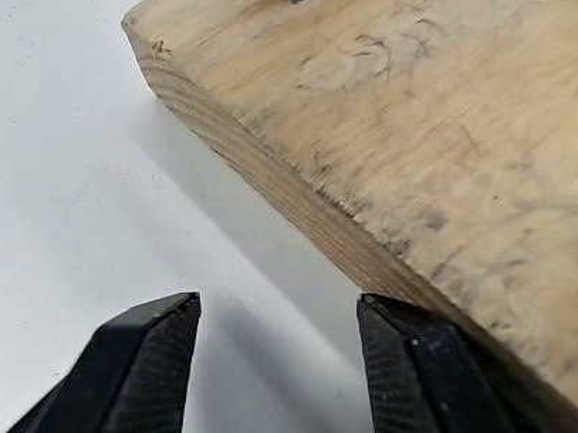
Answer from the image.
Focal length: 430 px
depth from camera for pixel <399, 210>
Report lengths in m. It's 0.09 m away.
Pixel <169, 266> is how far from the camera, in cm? It's 12 cm away.
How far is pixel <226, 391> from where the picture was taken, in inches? 4 in, roughly.
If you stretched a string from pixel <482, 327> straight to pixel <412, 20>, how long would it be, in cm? Somewhere around 8 cm.
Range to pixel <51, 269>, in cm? 13 cm from the camera.
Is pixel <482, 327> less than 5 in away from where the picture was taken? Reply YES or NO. YES
